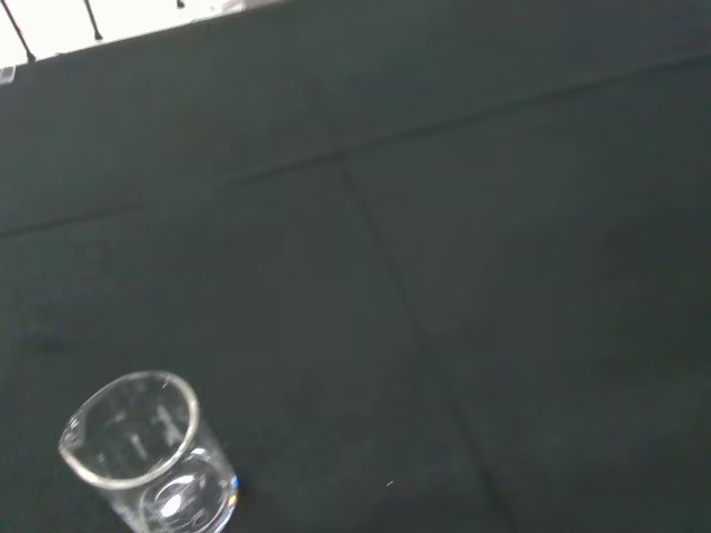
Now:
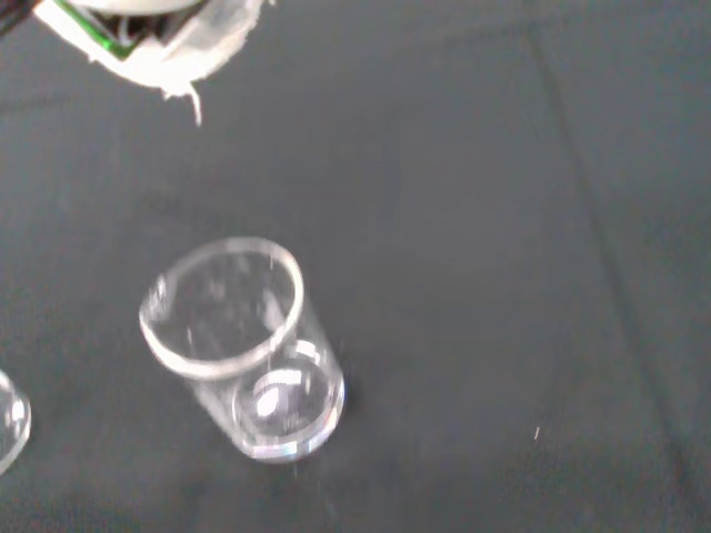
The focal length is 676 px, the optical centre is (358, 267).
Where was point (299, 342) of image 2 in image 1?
[195, 448]
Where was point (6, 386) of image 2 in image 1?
out of view
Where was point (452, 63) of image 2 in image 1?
[285, 194]
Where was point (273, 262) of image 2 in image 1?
[167, 384]
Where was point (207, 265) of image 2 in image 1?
[110, 397]
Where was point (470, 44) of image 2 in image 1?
[297, 178]
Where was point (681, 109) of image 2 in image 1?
[460, 217]
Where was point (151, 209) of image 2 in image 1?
[33, 350]
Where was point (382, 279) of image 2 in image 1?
[253, 382]
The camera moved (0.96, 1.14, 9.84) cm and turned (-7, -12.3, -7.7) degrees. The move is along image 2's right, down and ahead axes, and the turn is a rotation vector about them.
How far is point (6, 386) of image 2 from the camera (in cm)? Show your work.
Same point in image 1: out of view, so can't triangulate
Depth ≈ 37.3 cm
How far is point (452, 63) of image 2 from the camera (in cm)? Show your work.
Same point in image 1: (285, 194)
Lens distortion: small
Without the rotation = (285, 194) rotated by (7, 12.3, 7.7) degrees = (447, 109)
Parallax in y = 109 - 63 = 46 px
Pixels from centre = 109 - 267 = -158 px
Depth = (focal length · move down - pixels from centre · move ahead) / parallax = (676 · 1.14 - (-158) · 9.84) / 46 = (770.64 - (-1554.72)) / 46 = 2325.36 / 46 = 50.6 cm
